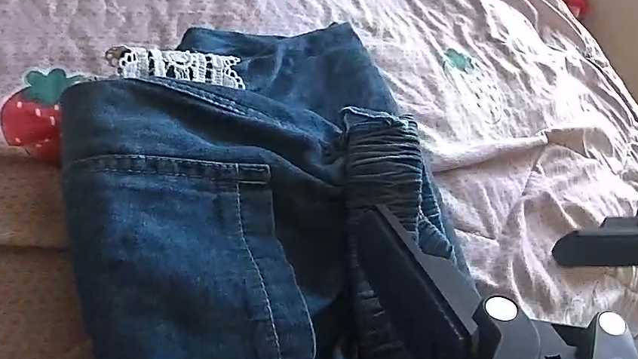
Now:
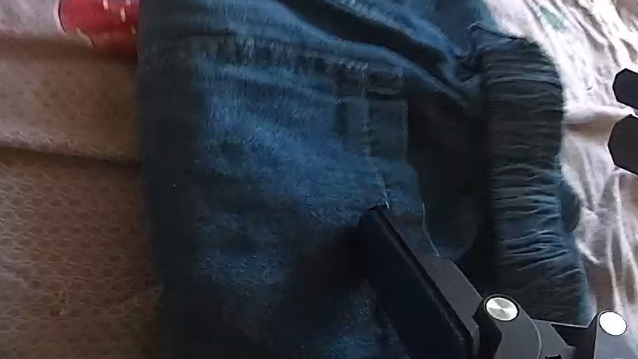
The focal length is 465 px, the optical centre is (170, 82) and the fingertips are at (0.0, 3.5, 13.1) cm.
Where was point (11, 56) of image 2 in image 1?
out of view
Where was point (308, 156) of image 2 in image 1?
[189, 240]
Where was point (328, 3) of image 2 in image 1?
[210, 110]
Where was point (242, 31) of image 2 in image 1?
[136, 147]
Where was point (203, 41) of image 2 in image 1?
[106, 159]
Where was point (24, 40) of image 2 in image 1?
out of view
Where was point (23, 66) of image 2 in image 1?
out of view
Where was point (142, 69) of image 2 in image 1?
[63, 181]
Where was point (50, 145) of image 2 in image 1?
[3, 239]
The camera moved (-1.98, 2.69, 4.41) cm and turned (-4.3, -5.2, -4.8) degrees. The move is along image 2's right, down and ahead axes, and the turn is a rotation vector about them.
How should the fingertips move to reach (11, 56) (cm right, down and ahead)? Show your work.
In image 1: out of view, so can't triangulate
Depth ≈ 16.5 cm
Right of the camera ≈ -5.9 cm
Down from the camera ≈ -1.0 cm
From the fingertips = (right, down, depth) - fingertips = (-5.9, -1.0, 16.5) - (0.0, 3.5, 13.1) = (-5.9, -4.5, 3.4) cm
Between the fingers? no
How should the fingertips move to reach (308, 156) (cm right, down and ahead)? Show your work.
In image 1: (189, 240)
Lens distortion: small
Without the rotation = (189, 240) rotated by (4.3, 5.2, 4.8) degrees = (219, 206)
Parallax in x = 219 - 308 = -89 px
Pixels from centre = 219 - 170 = 49 px
Depth = (focal length × move right - pixels from centre × move ahead) / parallax = (465 × (-1.98) - 49 × 4.41) / (-89) = (-920.7 - 216.09) / (-89) = -1136.79 / (-89) = 12.8 cm
Right of the camera = (x - centre x) × depth / focal length = (308 - 170) × 12.8 / 465 = 3.8 cm
Down from the camera = (y - centre y) × depth / focal length = (156 - 82) × 12.8 / 465 = 2.0 cm
From the fingertips = (right, down, depth) - fingertips = (3.8, 2.0, 12.8) - (0.0, 3.5, 13.1) = (3.8, -1.5, -0.3) cm
Between the fingers? maybe
